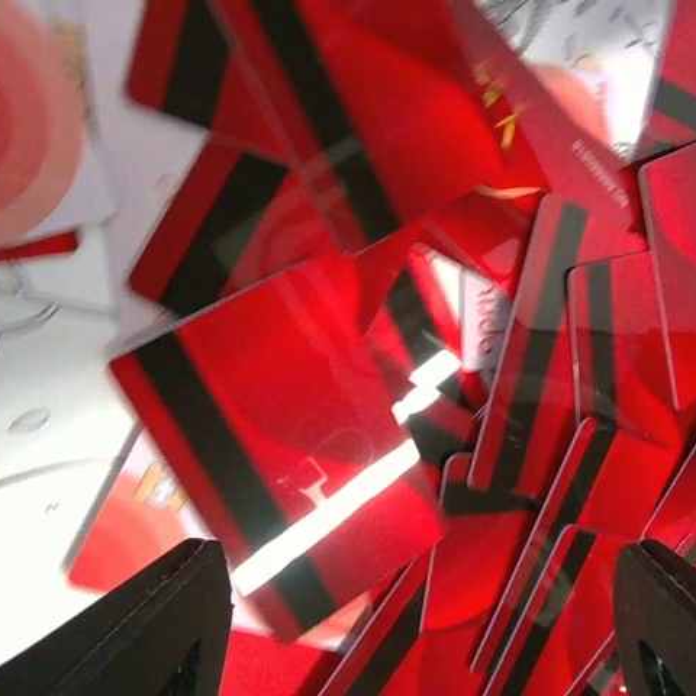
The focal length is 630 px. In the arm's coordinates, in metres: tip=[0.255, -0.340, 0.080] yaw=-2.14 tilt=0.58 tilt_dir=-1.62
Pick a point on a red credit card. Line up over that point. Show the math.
Red credit card: at (305, 485)
Going straight down, the gripper lands at: (290, 451)
Error right in the image ≈ 0.004 m
Error up in the image ≈ -0.010 m
Image right, in the arm's axes = (cos(yaw), sin(yaw)) = (cos(-2.14), sin(-2.14)) = (-0.539, -0.842)
Image up, in the arm's axes = (-sin(yaw), cos(yaw)) = (0.842, -0.539)
Move = error right × image right + error up × image up = 0.004 × (-0.539, -0.842) + (-0.010) × (0.842, -0.539) = (-0.011, 0.002) m
Goal = tip + move = (0.255, -0.340) + (-0.011, 0.002) = (0.244, -0.338) m
Length of the move = √((-0.011)² + 0.002²) = 0.011 m
Lined up already (within 0.02 m)? 0.011 < 0.02, so yes
